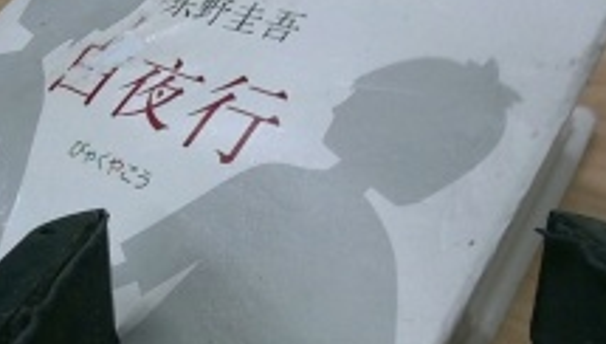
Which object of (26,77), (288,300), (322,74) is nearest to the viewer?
(288,300)

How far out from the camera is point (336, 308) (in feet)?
0.28

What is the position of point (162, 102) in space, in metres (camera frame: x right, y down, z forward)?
(-0.028, -0.014, 0.121)

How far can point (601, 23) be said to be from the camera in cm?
10.6

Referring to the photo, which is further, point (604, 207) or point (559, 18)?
point (604, 207)

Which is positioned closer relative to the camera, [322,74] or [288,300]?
[288,300]

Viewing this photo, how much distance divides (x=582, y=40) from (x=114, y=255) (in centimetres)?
8.5

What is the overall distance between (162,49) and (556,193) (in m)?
0.10

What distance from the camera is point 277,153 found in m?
0.10

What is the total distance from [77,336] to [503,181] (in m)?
0.06

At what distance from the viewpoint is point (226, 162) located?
0.11 m

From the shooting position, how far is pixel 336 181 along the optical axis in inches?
3.87

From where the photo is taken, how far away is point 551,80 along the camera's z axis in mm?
100

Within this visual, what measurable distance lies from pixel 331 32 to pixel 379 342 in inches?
2.48

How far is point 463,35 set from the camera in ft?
0.36

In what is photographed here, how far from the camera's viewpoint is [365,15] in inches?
4.76

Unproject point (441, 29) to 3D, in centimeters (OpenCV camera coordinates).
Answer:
(2.4, -2.5, 11.2)

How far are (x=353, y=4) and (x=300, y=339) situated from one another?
7.0 cm

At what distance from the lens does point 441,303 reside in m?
0.08

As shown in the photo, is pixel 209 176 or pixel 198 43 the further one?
pixel 198 43

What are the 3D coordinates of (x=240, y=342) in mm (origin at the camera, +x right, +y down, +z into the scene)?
(-9, 24, 86)

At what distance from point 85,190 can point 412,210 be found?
0.06m

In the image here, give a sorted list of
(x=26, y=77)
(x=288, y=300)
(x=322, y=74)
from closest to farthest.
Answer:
1. (x=288, y=300)
2. (x=322, y=74)
3. (x=26, y=77)
